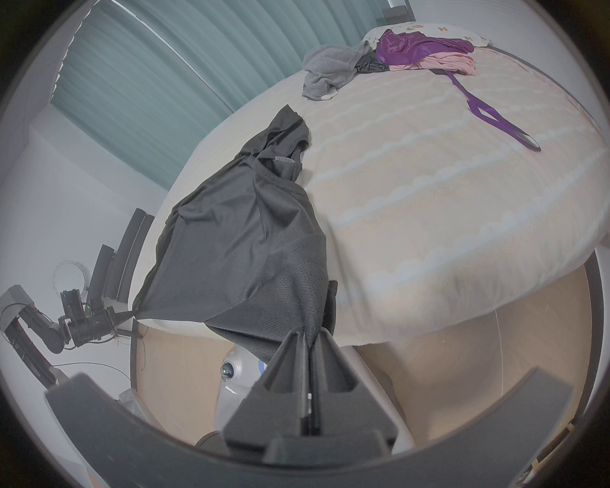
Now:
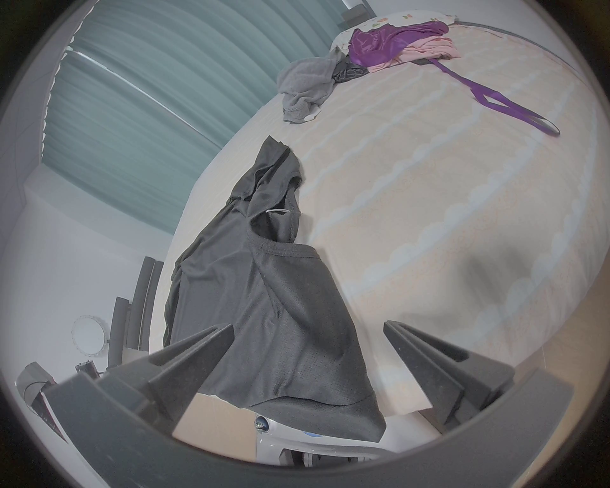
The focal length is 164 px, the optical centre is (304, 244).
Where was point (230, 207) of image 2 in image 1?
[237, 161]
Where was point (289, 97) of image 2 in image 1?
[312, 75]
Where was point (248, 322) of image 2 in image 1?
[239, 250]
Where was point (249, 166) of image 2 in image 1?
[262, 128]
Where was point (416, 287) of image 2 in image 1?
[381, 225]
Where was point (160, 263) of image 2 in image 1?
[151, 217]
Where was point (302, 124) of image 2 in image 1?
[318, 102]
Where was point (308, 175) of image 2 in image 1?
[314, 142]
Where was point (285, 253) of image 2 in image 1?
[285, 188]
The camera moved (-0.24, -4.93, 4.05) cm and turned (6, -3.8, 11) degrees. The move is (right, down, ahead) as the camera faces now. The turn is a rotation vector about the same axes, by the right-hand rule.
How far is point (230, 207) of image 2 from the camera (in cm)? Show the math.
Same point in image 1: (237, 161)
Lens distortion: too large to triangulate
Depth ≈ 35.6 cm
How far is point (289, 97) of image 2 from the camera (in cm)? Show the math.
Same point in image 1: (312, 75)
Lens distortion: too large to triangulate
Depth ≈ 31.4 cm
